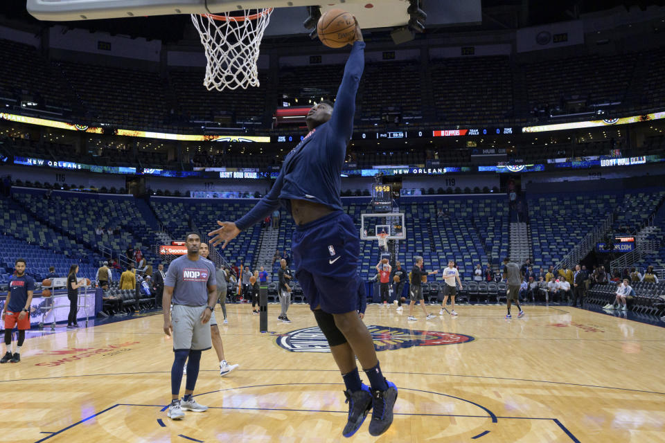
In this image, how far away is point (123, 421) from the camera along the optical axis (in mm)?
4402

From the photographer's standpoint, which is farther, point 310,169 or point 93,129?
point 93,129

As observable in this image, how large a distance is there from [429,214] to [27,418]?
29.2 meters

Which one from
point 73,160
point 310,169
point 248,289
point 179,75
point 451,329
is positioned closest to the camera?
point 310,169

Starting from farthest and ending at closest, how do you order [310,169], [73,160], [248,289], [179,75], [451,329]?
[179,75] > [73,160] > [248,289] > [451,329] > [310,169]

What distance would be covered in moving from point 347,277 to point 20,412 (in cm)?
388

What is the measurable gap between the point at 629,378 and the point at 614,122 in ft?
94.3

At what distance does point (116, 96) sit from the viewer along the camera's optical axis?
3347 cm

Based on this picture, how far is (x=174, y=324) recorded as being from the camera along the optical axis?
500 centimetres

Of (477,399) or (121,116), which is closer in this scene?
(477,399)

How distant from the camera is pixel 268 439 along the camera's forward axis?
3.88 meters

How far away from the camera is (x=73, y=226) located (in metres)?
27.5

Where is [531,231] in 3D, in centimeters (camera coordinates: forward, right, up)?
(2962, 1154, -58)

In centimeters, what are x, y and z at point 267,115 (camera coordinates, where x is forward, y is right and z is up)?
(3531, -452, 734)

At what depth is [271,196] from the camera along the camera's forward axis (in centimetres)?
313

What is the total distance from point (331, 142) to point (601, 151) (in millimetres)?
32630

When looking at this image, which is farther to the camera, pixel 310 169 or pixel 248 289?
pixel 248 289

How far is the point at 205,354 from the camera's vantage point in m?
8.50

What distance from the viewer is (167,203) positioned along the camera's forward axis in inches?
1324

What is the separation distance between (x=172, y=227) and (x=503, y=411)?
29038mm

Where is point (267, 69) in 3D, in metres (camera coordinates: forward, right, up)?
(36.94, -4.73, 10.98)

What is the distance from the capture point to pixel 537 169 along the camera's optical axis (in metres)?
31.6

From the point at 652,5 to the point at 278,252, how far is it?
2794cm
